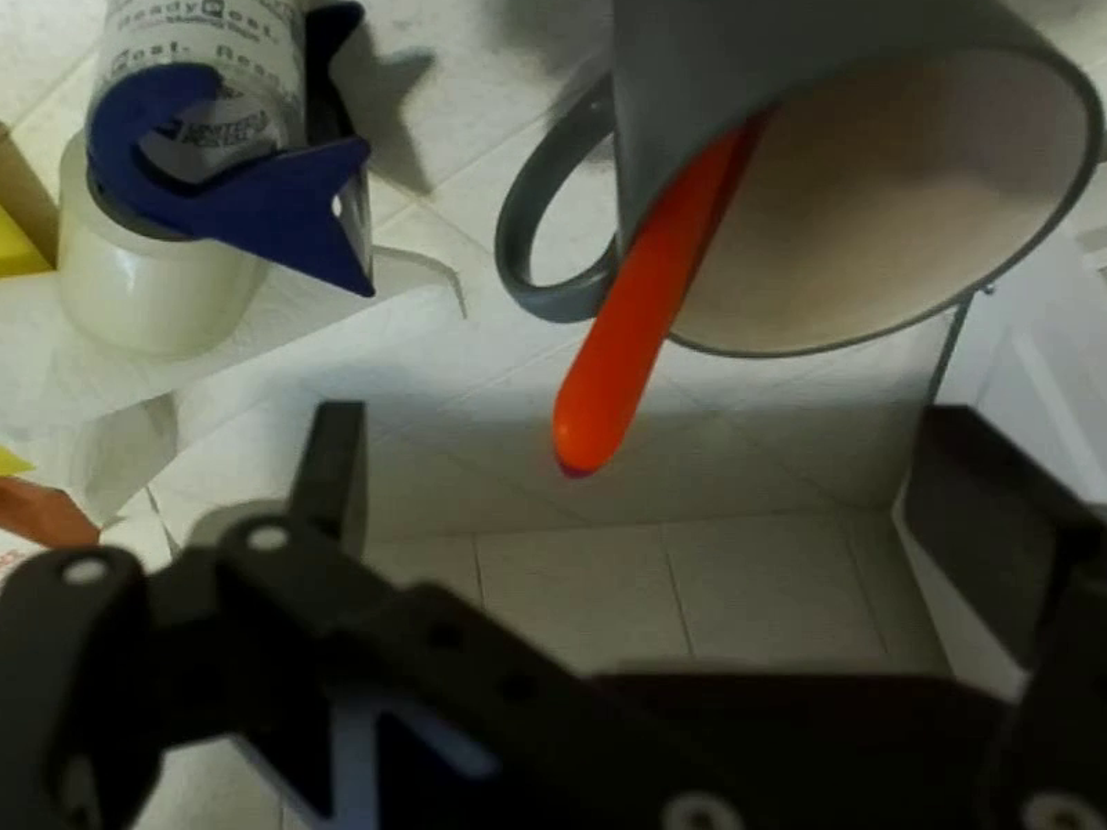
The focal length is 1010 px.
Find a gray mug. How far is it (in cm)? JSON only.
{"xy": [802, 20], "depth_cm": 19.1}
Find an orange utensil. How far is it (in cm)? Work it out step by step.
Location: (618, 355)
Opposite edges: (617, 277), (680, 305)
Span in pixels = √((680 - 617)² + (305 - 277)²) = 69 px
Actual span ≈ 1.4 cm
Depth = focal length · actual span / span in pixels = 1010 · 1.4 / 69 = 20.5 cm
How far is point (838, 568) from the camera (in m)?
0.574
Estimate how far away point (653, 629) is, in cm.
54.5
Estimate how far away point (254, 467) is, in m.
0.478
